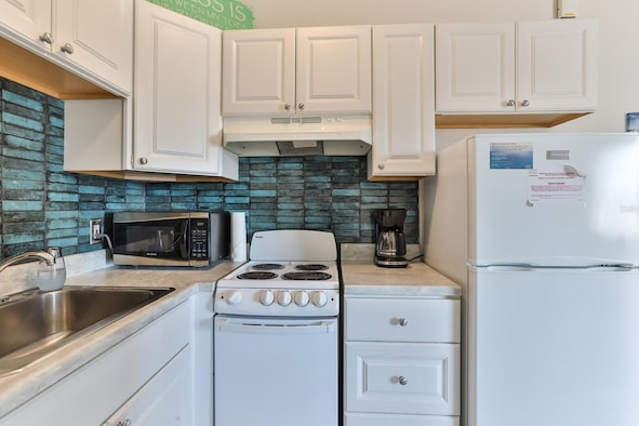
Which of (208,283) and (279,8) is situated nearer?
(208,283)

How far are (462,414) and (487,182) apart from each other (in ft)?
3.31

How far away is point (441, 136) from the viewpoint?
6.47 ft

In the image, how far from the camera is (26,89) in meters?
1.25

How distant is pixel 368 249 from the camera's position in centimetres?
198

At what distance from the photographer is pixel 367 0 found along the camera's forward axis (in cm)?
200

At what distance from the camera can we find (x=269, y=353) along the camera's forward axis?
1365mm

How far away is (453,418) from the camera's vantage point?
4.44 ft

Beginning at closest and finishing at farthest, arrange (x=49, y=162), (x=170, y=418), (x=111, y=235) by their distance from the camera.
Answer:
1. (x=170, y=418)
2. (x=49, y=162)
3. (x=111, y=235)

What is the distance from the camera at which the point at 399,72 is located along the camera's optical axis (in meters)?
1.64

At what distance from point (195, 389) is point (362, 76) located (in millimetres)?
1725

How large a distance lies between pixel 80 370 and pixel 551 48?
234 cm

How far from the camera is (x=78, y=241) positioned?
1.54m

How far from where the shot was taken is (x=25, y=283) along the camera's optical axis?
4.03 feet

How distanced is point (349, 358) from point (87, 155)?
1553 mm

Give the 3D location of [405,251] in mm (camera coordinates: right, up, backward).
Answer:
(511, -226, -1848)

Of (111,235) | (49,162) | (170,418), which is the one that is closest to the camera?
(170,418)

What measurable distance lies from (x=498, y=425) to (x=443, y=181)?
1.06 m

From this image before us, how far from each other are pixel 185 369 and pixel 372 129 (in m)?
1.45

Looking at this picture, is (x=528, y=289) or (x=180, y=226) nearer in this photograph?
(x=528, y=289)

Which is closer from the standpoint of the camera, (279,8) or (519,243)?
(519,243)

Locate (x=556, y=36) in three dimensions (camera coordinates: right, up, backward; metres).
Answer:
(1.22, 0.91, -1.60)

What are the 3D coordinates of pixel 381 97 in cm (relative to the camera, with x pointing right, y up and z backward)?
(33, 61, -164)
